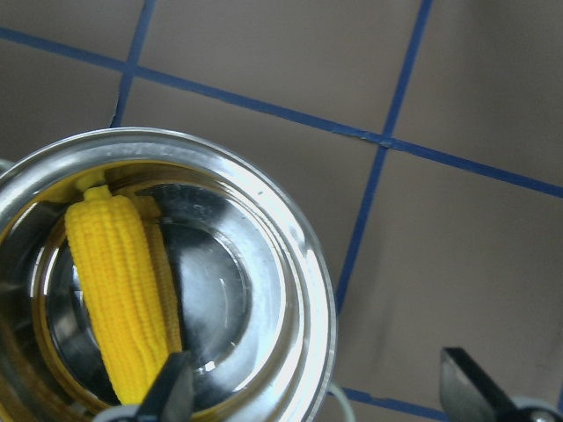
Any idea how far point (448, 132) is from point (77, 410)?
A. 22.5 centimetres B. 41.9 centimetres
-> B
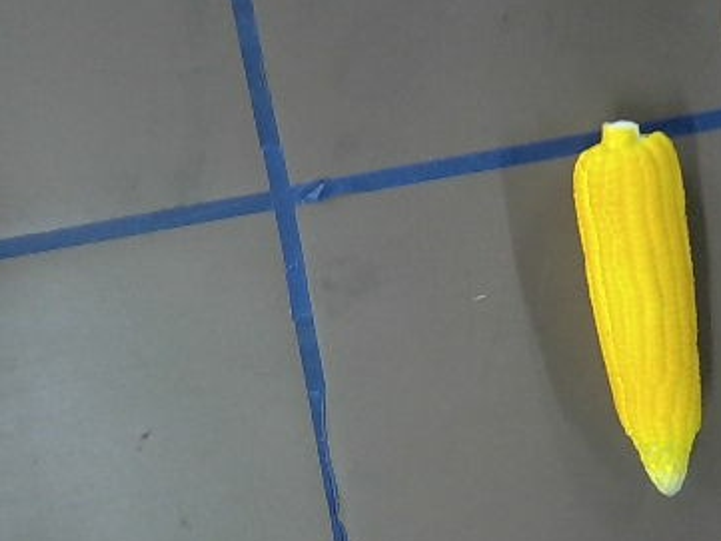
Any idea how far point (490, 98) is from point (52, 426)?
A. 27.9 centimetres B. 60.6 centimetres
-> A
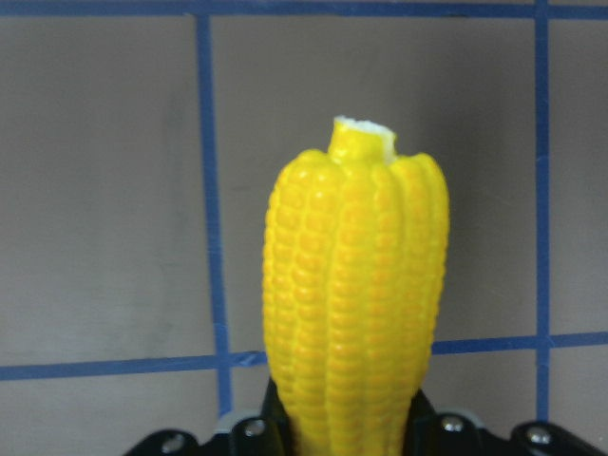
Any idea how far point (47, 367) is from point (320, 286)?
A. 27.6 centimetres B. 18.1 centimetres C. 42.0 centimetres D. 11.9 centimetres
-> A
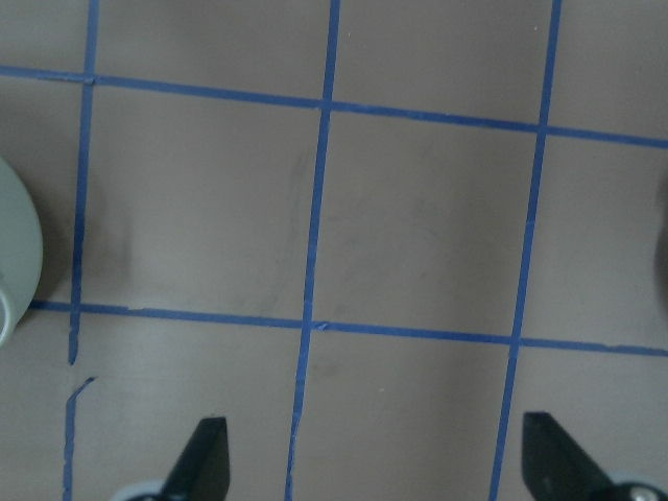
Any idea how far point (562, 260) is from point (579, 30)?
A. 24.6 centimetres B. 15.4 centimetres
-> A
